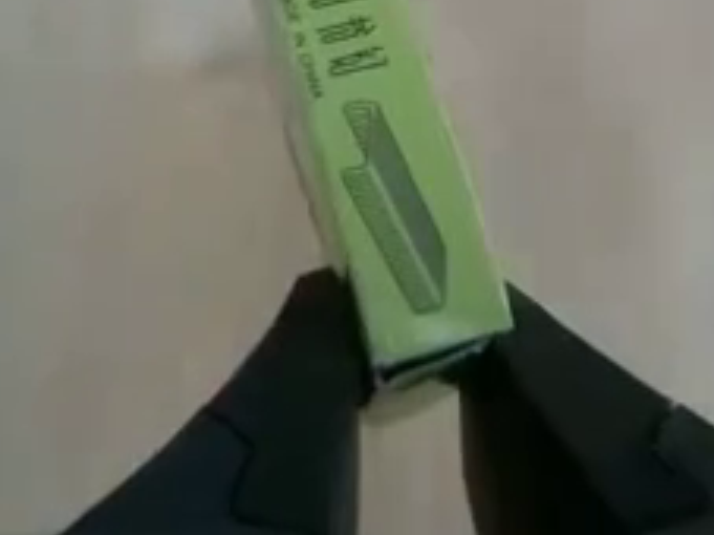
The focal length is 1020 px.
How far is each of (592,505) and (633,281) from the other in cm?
9.2

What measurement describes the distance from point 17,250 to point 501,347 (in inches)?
3.15

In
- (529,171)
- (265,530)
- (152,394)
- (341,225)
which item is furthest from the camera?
(529,171)

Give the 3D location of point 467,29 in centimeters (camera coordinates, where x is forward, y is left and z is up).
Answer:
(17.0, -1.8, 4.0)

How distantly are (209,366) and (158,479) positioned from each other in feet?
0.25

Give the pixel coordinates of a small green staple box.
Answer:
(366,118)

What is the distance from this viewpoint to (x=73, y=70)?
15.5cm

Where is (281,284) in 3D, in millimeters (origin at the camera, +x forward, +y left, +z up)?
(149, 11, -2)

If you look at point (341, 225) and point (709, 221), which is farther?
point (709, 221)

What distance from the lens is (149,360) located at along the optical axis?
0.467ft

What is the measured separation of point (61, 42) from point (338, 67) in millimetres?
77

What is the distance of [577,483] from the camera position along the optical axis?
7.5 centimetres

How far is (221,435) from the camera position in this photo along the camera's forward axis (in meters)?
0.07

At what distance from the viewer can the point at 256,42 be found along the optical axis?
162mm

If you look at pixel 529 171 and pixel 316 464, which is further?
pixel 529 171

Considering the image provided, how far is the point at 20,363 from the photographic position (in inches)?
5.48

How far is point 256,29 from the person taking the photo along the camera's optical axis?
0.16 metres

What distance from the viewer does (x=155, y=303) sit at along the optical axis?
145 mm
